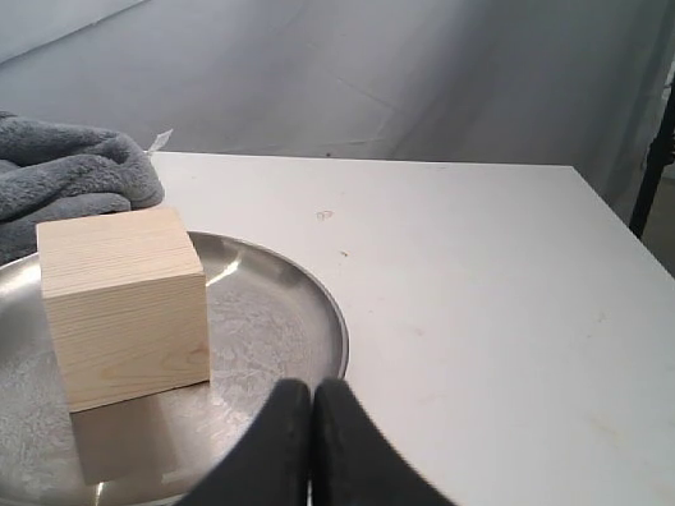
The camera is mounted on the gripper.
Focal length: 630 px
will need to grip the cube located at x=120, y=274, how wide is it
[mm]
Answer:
82 millimeters
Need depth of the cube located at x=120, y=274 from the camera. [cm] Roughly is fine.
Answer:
33 centimeters
